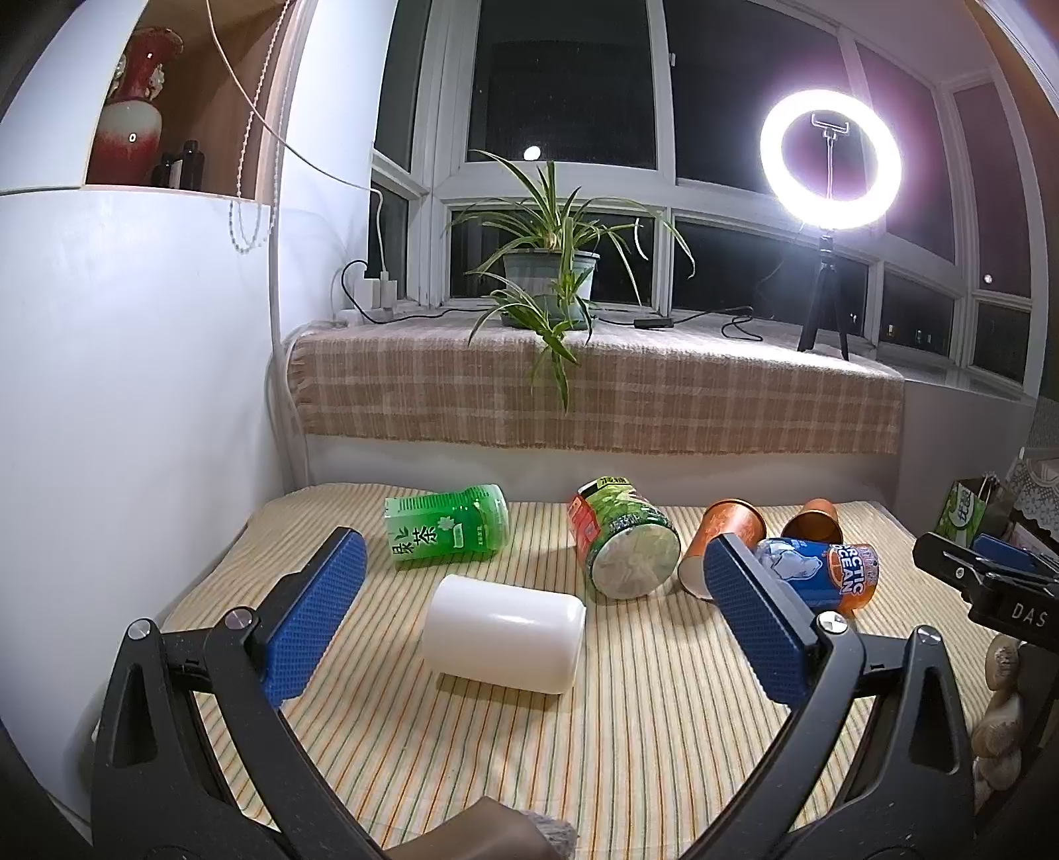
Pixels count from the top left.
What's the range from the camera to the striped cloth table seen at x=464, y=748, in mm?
~189 mm
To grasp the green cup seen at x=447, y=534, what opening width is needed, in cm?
~6.0 cm
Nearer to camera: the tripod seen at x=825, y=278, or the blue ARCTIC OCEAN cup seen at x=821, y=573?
The blue ARCTIC OCEAN cup
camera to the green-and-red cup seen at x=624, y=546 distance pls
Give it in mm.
~307 mm
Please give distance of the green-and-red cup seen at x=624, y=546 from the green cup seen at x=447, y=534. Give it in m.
~0.160 m
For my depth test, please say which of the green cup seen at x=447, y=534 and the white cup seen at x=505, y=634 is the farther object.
The green cup
